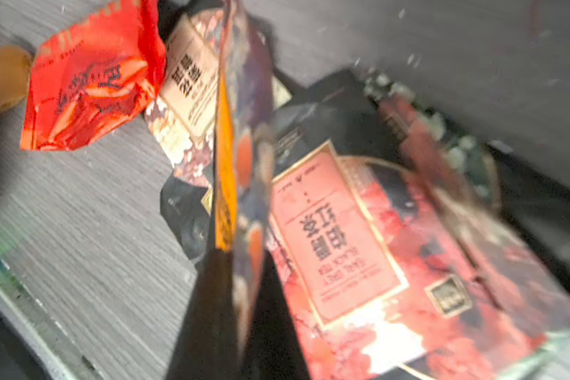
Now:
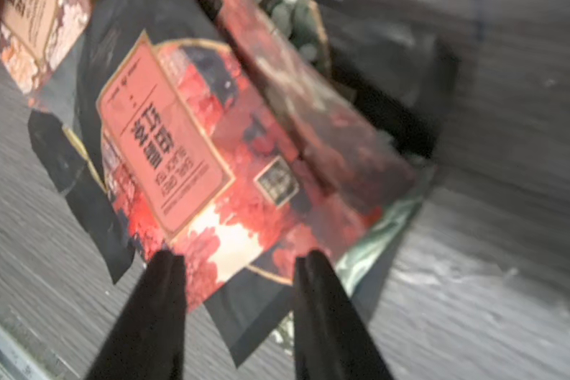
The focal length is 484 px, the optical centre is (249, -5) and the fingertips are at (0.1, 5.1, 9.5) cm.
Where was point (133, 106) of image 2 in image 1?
[306, 201]
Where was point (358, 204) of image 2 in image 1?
[525, 328]
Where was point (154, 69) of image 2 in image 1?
[336, 176]
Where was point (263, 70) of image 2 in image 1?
[441, 198]
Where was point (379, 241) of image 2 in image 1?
[527, 364]
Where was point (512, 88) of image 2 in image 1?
out of view
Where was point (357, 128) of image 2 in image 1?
[529, 265]
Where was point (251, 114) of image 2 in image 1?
[430, 234]
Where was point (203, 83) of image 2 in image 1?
[385, 198]
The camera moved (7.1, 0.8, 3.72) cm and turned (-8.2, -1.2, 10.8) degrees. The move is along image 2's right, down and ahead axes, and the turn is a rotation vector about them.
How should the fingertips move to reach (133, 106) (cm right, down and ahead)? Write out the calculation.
Match in image 1: (306, 201)
Lens distortion: small
With the camera's turn undone = (306, 201) rotated by (8.2, 1.2, -10.8) degrees = (343, 110)
Disparity in x = 343 - 133 = 210 px
Pixels from centre = 343 - 249 = 94 px
Depth = (focal length · move right - pixels from centre · move ahead) / disparity = (484 · 7.1 - 94 · 3.72) / 210 = (3436.4 - 349.68) / 210 = 3086.72 / 210 = 14.7 cm
Right of the camera ≈ -3.5 cm
Down from the camera ≈ 3.1 cm
Offset = (right, down, depth) - fingertips = (-3.5, 3.1, 14.7) - (0.1, 5.1, 9.5) = (-3.6, -2.0, 5.2) cm
Between the fingers? no
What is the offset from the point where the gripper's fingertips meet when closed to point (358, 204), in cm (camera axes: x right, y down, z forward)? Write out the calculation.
Match in image 1: (525, 328)
Lens distortion: small
With the camera's turn undone = (525, 328) rotated by (8.2, 1.2, -10.8) degrees = (565, 185)
Disparity in x = 565 - 358 = 207 px
Pixels from centre = 565 - 249 = 316 px
Depth = (focal length · move right - pixels from centre · move ahead) / disparity = (484 · 7.1 - 316 · 3.72) / 207 = (3436.4 - 1175.52) / 207 = 2260.88 / 207 = 10.9 cm
Right of the camera ≈ 2.5 cm
Down from the camera ≈ 4.4 cm
Offset = (right, down, depth) - fingertips = (2.5, 4.4, 10.9) - (0.1, 5.1, 9.5) = (2.4, -0.7, 1.4) cm
Between the fingers? no
